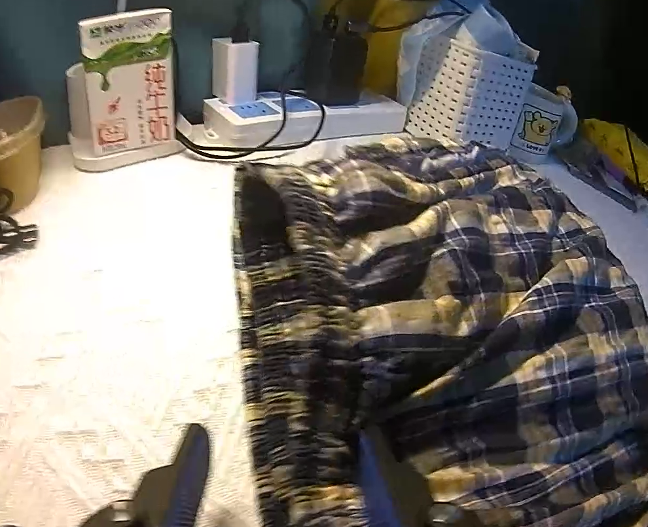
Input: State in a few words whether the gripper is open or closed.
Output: Open
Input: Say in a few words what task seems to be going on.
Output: Folding or handling a garment
Input: How far back is the white cloth located at [76, 347] relative to the plaid pants located at [470, 320], as seen by the camera? In centimetres, please.
Output: 2.3 centimeters more distance.
Input: Check: the spot at pixel [149, 232] nearer than 30 centimeters to camera? True or false?
Output: true
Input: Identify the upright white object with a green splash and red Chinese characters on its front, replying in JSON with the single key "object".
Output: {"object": "milk carton"}
Input: How far does the spot at pixel [189, 10] lie from the point of view of this shot? In centimetres, please.
Output: Roughly 26.3 centimeters.
